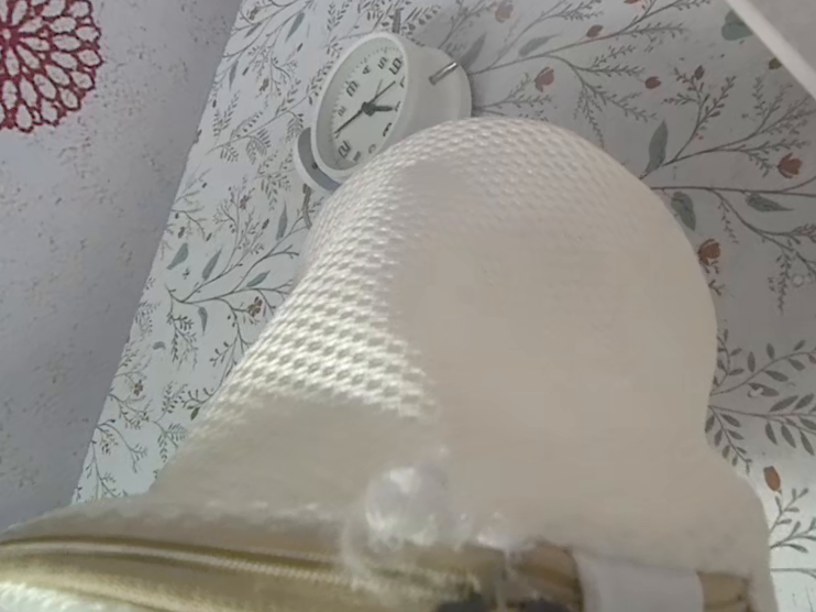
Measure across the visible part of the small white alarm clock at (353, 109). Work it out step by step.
Physical size ≈ 13.0 cm
Opposite edges: (299, 139), (451, 57)
Apparent size = sqrt((451 - 299)^2 + (139 - 57)^2) = 173 px
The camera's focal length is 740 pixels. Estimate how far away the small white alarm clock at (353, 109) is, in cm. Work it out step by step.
Depth = focal length * physical size / apparent size = 740 * 13.0 / 173 = 55.6 cm
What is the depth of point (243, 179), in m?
0.67
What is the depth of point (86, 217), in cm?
76.0
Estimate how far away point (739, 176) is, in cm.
36.9
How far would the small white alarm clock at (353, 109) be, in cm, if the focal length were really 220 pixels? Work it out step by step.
Depth = focal length * physical size / apparent size = 220 * 13.0 / 173 = 16.5 cm
